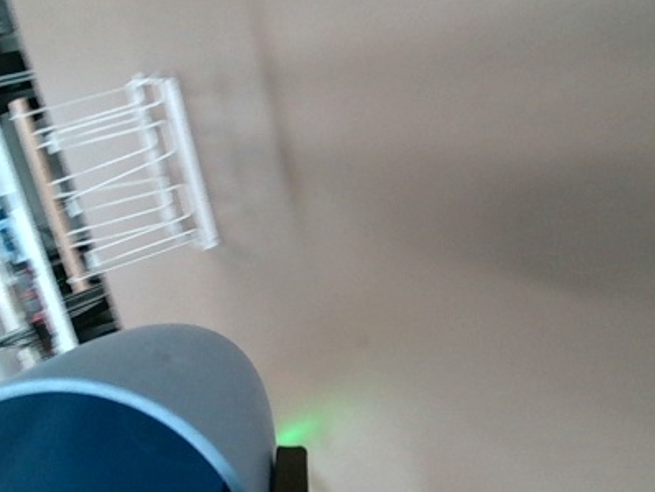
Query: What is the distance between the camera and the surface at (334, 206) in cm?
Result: 59.5 cm
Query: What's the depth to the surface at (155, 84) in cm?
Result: 83.3 cm
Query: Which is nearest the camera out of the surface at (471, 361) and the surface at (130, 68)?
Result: the surface at (471, 361)
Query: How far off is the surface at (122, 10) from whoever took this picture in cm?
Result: 85.3 cm
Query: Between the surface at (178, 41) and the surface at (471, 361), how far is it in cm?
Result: 49.8 cm
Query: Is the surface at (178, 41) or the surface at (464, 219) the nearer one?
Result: the surface at (464, 219)
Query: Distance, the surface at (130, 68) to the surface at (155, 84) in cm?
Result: 9.8 cm
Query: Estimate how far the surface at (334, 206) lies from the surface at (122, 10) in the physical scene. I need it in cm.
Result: 47.7 cm
